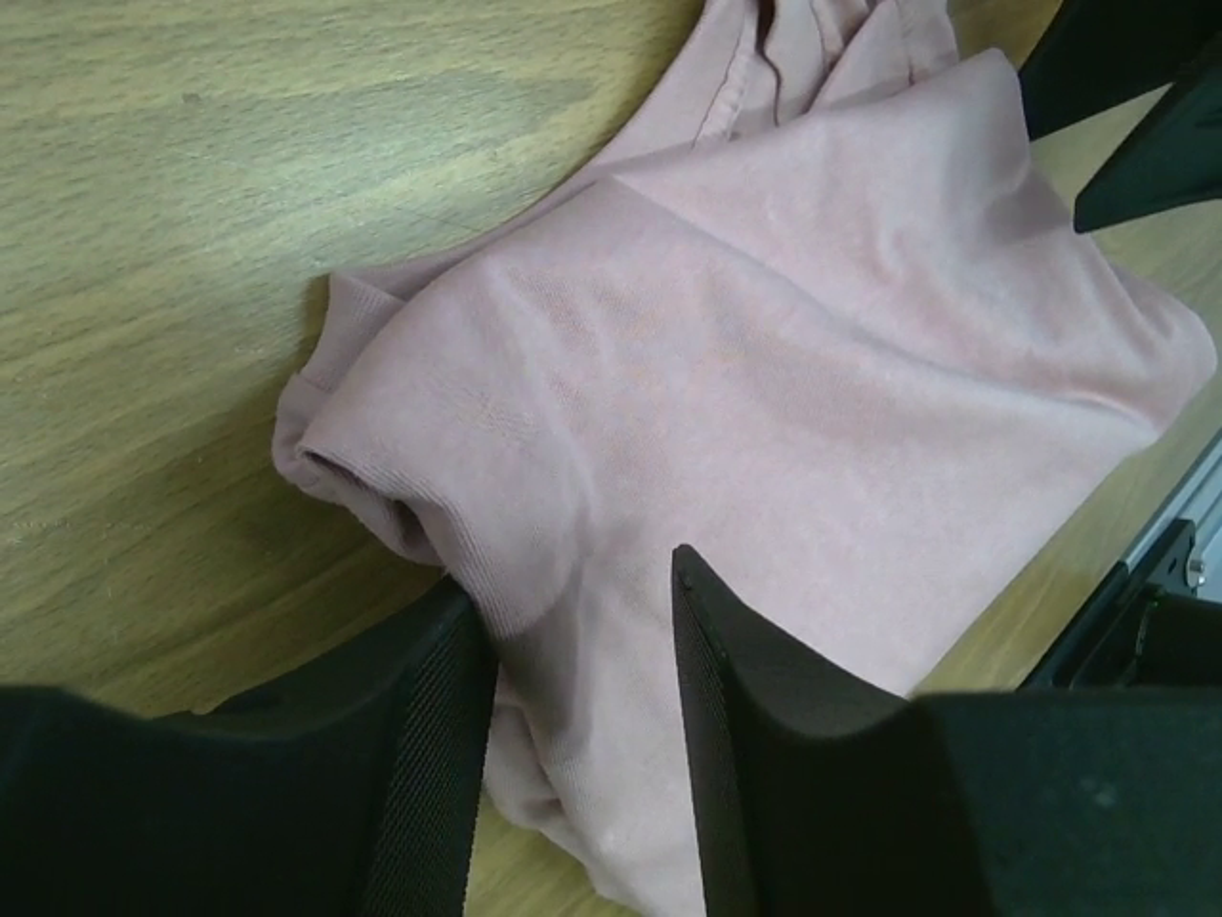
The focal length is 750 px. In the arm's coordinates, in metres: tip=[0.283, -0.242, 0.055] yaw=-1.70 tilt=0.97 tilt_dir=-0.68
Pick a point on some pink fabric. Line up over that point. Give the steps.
Pink fabric: pixel (825, 348)
Spot straight below the gripper: (568, 557)
Gap right in the image ≈ 0.080 m
Gap up in the image ≈ 0.045 m
Image right, in the arm's axes = (cos(yaw), sin(yaw)) = (cos(-1.70), sin(-1.70)) = (-0.129, -0.992)
Image up, in the arm's axes = (-sin(yaw), cos(yaw)) = (0.992, -0.129)
Move = gap right × image right + gap up × image up = 0.080 × (-0.129, -0.992) + 0.045 × (0.992, -0.129) = (0.034, -0.085) m
New position = tip + move = (0.283, -0.242) + (0.034, -0.085) = (0.317, -0.327) m
Length of the move = √(0.034² + (-0.085)²) = 0.092 m
Lined up already (within 0.02 m)? 0.092 ≥ 0.02, so no
